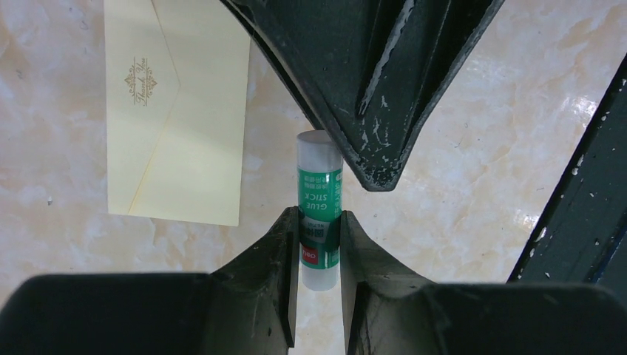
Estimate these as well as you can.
Looking at the glue stick, how wide is it? I need it in mm.
About 18 mm

I need to know which is nearer the camera, the cream envelope or the glue stick.
The glue stick

